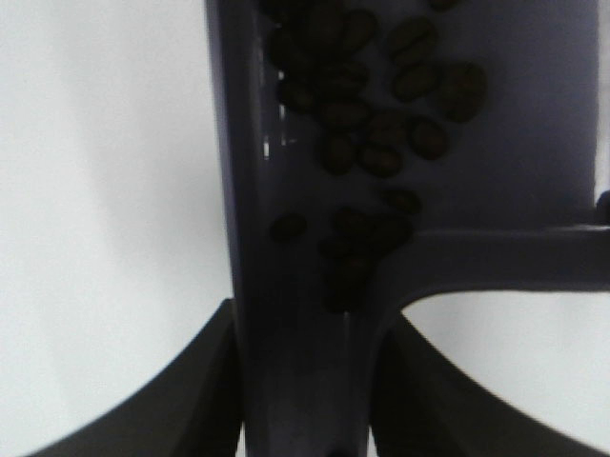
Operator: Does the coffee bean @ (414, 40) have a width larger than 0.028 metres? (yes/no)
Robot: No.
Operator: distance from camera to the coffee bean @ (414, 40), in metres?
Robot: 0.111
